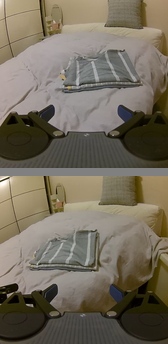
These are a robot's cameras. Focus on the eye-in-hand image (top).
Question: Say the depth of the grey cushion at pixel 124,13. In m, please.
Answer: 0.718 m.

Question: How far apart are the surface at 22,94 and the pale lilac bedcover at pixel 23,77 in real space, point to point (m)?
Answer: 0.167 m.

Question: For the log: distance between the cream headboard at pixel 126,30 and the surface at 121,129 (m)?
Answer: 0.998 m.

